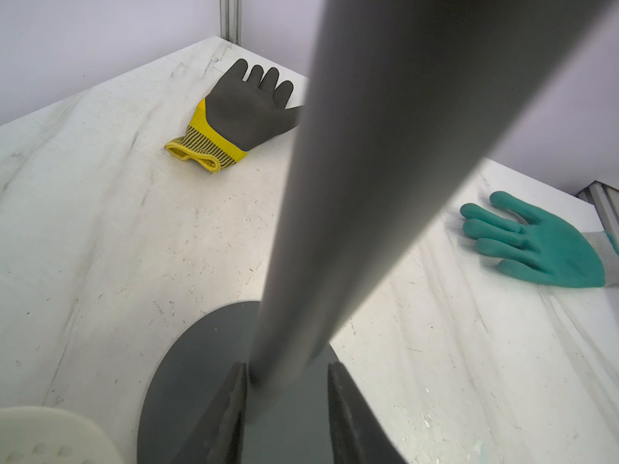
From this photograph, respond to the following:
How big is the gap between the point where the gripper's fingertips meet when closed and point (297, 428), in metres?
0.108

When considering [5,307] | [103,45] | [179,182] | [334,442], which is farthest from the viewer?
[103,45]

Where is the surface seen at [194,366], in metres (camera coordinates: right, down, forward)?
(-0.081, 0.088, 0.178)

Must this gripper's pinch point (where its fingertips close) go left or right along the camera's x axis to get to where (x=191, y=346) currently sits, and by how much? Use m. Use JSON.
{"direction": "left", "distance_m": 0.079}

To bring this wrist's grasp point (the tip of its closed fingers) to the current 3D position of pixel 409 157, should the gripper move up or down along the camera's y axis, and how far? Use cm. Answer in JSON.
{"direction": "up", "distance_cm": 6.1}

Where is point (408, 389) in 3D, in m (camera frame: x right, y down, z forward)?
(0.076, 0.116, 0.212)

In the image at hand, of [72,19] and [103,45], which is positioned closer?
[72,19]

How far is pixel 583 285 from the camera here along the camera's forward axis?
31.6 centimetres

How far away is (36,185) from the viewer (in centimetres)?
22.8

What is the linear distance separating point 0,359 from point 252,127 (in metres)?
0.287

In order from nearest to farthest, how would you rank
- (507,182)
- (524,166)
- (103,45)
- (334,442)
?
(334,442) < (103,45) < (507,182) < (524,166)

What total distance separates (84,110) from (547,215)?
1.932 ft

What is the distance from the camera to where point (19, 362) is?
0.158 metres

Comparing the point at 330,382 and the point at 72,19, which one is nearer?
the point at 330,382

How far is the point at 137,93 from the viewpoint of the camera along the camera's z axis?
0.338 m

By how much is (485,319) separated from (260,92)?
0.366 m

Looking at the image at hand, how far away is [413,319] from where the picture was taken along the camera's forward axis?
0.248 metres

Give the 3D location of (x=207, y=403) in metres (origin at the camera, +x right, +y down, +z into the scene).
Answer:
(-0.068, 0.106, 0.168)

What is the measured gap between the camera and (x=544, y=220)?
34.5cm

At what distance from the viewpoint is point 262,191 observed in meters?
0.292

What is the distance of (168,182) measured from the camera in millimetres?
268

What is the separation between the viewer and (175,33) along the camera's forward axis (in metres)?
0.425

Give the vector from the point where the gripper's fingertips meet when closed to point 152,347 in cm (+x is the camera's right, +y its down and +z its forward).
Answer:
(-10.7, 2.9, 8.6)

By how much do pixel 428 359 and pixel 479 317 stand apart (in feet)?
0.257

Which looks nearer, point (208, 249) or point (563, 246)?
point (208, 249)

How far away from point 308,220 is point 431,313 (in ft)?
0.786

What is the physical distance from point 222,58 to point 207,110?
0.653 ft
